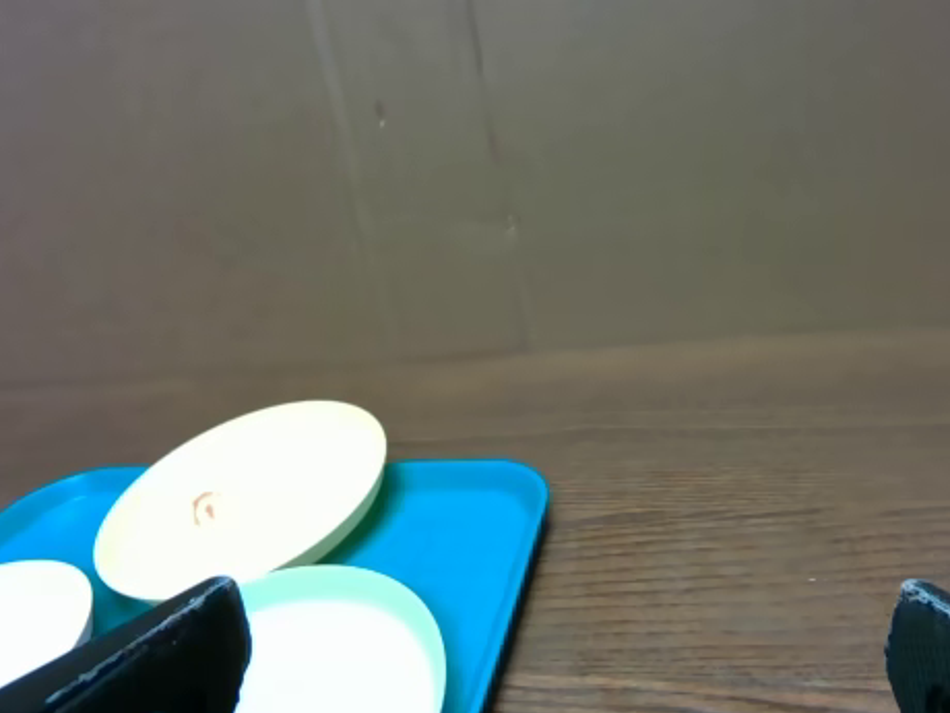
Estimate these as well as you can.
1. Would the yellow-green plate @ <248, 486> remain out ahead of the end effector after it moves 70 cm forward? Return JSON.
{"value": false}
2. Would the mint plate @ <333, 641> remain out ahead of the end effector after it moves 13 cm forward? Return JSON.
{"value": true}
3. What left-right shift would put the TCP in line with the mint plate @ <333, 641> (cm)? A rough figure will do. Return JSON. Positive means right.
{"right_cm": -12}
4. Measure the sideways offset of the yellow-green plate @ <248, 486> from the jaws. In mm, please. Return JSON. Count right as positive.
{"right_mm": -226}
